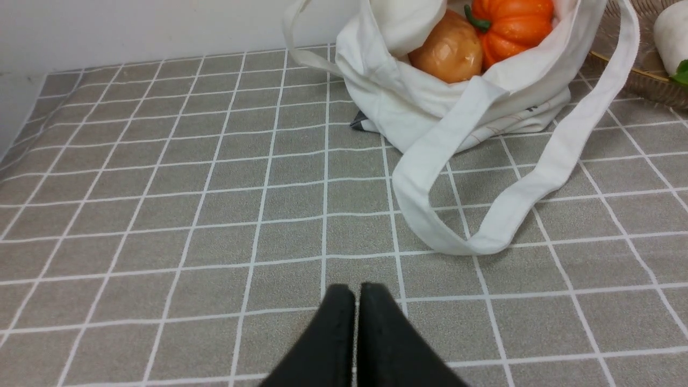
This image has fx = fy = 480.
* **the point at (x=273, y=249) depth from viewpoint (inches):** 12.9
* **the point at (x=79, y=267) depth (inches):** 13.0
* **more distant: the point at (x=261, y=323) or the point at (x=527, y=120):** point at (x=527, y=120)
* **the pumpkin at (x=510, y=24) distance to camera (inches):** 16.4
* **the point at (x=499, y=155) camera distance (inches):** 15.1
* **the point at (x=487, y=50) z distance from camera (inches):** 17.3
* **the point at (x=12, y=199) z distance from camera (inches):** 15.6
